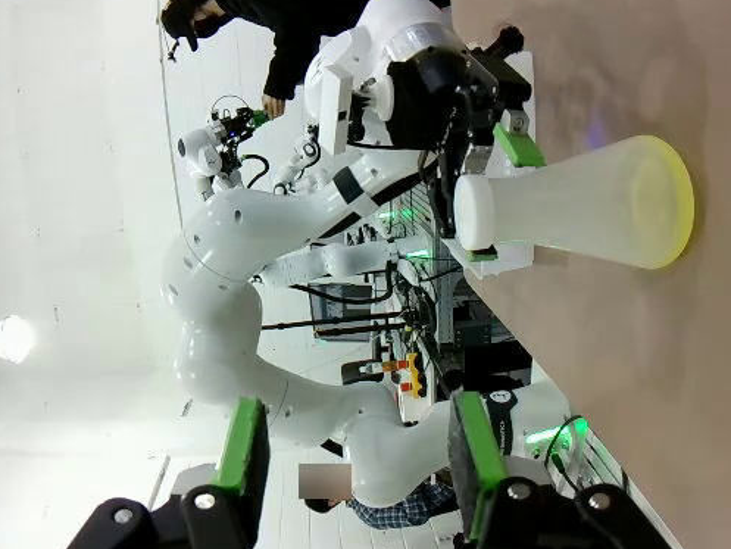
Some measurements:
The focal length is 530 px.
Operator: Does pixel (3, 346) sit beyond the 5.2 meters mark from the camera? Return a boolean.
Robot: false
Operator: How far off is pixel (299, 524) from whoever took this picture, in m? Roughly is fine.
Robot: 3.2 meters
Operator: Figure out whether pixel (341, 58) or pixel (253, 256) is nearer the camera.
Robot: pixel (341, 58)
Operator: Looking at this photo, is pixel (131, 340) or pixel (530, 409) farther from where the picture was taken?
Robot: pixel (131, 340)
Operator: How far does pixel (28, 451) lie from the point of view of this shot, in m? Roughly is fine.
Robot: 3.6 meters
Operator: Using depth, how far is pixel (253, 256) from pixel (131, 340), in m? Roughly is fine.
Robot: 4.3 meters
